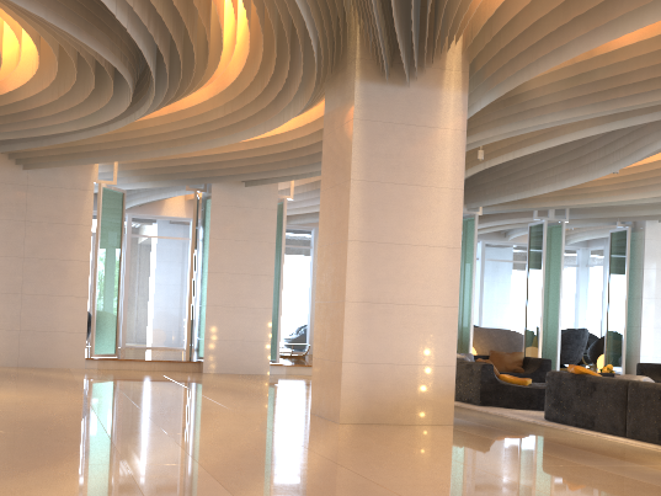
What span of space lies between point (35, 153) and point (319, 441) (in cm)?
1169

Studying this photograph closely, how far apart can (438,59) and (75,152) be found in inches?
349

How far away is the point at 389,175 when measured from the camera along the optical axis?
11357mm

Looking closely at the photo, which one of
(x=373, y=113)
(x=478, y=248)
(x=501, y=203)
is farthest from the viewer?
(x=478, y=248)

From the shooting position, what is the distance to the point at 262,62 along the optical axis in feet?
43.6

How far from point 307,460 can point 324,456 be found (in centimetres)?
36

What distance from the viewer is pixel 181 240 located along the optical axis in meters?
28.1

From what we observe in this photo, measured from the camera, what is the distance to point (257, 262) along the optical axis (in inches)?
815

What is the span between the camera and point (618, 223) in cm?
2323

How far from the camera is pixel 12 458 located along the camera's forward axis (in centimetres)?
754

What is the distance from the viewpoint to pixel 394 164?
37.3 feet

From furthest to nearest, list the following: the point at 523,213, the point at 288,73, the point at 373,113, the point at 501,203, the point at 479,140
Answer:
1. the point at 523,213
2. the point at 501,203
3. the point at 479,140
4. the point at 288,73
5. the point at 373,113

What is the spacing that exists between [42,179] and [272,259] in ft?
14.3

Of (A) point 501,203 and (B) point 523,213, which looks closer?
(A) point 501,203

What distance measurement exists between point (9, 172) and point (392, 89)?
34.9 feet

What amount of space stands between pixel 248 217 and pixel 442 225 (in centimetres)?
962

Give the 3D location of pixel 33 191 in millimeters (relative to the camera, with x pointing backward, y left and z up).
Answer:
(-20044, 5276, 994)

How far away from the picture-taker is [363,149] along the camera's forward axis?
11.3m

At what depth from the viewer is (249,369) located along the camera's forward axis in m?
20.6

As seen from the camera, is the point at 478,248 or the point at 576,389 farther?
the point at 478,248

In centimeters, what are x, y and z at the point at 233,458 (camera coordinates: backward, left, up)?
(-796, 71, -154)

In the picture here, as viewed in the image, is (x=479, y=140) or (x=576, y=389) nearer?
(x=576, y=389)

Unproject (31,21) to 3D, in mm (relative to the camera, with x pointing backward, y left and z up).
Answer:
(-11233, 2952, 2236)
